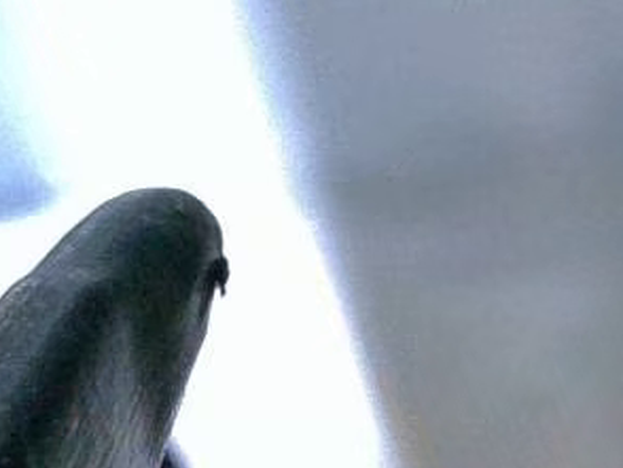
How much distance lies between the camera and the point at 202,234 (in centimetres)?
9.8

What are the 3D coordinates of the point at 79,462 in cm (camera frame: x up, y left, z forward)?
(-1.8, 1.8, 7.0)

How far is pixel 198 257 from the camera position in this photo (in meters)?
0.10

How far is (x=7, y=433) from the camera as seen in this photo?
6.3 cm

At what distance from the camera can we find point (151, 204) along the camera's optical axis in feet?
0.31

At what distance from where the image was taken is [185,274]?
3.67 inches

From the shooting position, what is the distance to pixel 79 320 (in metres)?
0.07

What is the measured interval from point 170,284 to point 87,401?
0.068ft

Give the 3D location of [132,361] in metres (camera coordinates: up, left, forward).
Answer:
(-0.011, 0.016, 0.080)

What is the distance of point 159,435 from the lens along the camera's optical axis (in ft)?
0.30

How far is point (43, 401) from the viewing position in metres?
0.07

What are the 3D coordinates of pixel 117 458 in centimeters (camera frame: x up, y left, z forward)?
(-1.9, 1.6, 7.8)

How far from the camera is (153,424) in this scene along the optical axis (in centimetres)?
8.8
